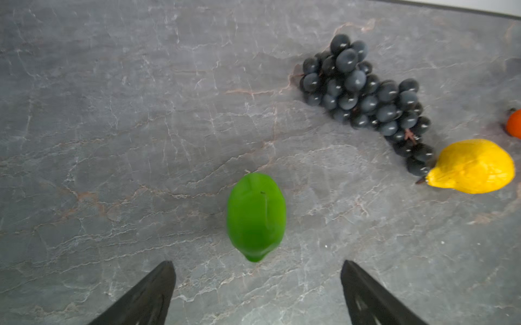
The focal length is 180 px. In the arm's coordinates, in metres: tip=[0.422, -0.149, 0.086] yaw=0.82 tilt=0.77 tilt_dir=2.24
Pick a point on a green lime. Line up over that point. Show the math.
Green lime: pixel (256, 217)
Going straight down, the gripper lands at: (248, 256)
Gap right in the picture ≈ 0.005 m
Gap up in the picture ≈ 0.027 m
Picture right, in the arm's axes = (cos(yaw), sin(yaw)) = (cos(0.82), sin(0.82)) = (0.682, 0.731)
Picture up, in the arm's axes = (-sin(yaw), cos(yaw)) = (-0.731, 0.682)
Move = gap right × picture right + gap up × picture up = 0.005 × (0.682, 0.731) + 0.027 × (-0.731, 0.682) = (-0.016, 0.022) m
Goal = tip + move = (0.422, -0.149) + (-0.016, 0.022) = (0.406, -0.127) m
Distance to move = √((-0.016)² + 0.022²) = 0.027 m
Lined up before moving (within 0.02 m)? 0.027 ≥ 0.02, so no
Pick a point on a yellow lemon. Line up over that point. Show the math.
Yellow lemon: pixel (473, 167)
Going straight down, the gripper lands at: (248, 256)
Gap right in the picture ≈ 0.227 m
Gap up in the picture ≈ 0.071 m
Picture right, in the arm's axes = (cos(yaw), sin(yaw)) = (cos(0.82), sin(0.82)) = (0.682, 0.731)
Picture up, in the arm's axes = (-sin(yaw), cos(yaw)) = (-0.731, 0.682)
Move = gap right × picture right + gap up × picture up = 0.227 × (0.682, 0.731) + 0.071 × (-0.731, 0.682) = (0.103, 0.214) m
Goal = tip + move = (0.422, -0.149) + (0.103, 0.214) = (0.525, 0.065) m
Distance to move = √(0.103² + 0.214²) = 0.237 m
Lined up before moving (within 0.02 m)? 0.237 ≥ 0.02, so no
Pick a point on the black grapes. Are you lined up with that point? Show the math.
Black grapes: pixel (366, 98)
Going straight down, the gripper lands at: (248, 256)
Gap right in the picture ≈ 0.121 m
Gap up in the picture ≈ 0.137 m
Picture right, in the arm's axes = (cos(yaw), sin(yaw)) = (cos(0.82), sin(0.82)) = (0.682, 0.731)
Picture up, in the arm's axes = (-sin(yaw), cos(yaw)) = (-0.731, 0.682)
Move = gap right × picture right + gap up × picture up = 0.121 × (0.682, 0.731) + 0.137 × (-0.731, 0.682) = (-0.018, 0.182) m
Goal = tip + move = (0.422, -0.149) + (-0.018, 0.182) = (0.404, 0.033) m
Distance to move = √((-0.018)² + 0.182²) = 0.183 m
Lined up (within 0.02 m)? 0.183 ≥ 0.02, so no
